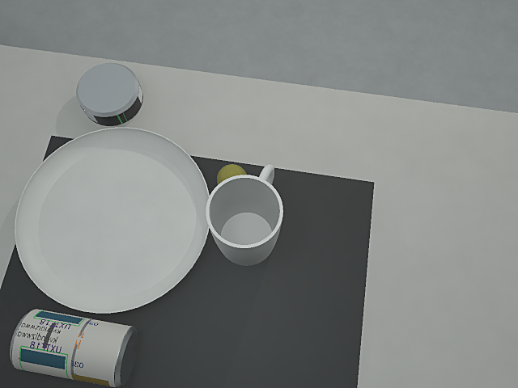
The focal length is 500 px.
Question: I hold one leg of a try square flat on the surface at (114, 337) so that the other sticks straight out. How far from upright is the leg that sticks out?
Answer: Approx. 32 deg.

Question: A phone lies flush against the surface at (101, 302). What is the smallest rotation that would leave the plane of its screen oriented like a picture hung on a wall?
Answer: Approx. 60 deg.

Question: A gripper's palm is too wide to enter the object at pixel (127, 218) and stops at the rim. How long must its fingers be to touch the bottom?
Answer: Approx. 2 cm.

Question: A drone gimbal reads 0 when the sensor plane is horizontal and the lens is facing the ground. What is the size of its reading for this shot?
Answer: Approx. 20 deg.

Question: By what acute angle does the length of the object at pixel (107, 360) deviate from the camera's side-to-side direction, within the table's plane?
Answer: Approx. 10 deg.

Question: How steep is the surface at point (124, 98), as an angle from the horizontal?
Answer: Approx. 0 deg.

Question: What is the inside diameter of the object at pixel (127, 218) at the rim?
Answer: Approx. 24 cm.

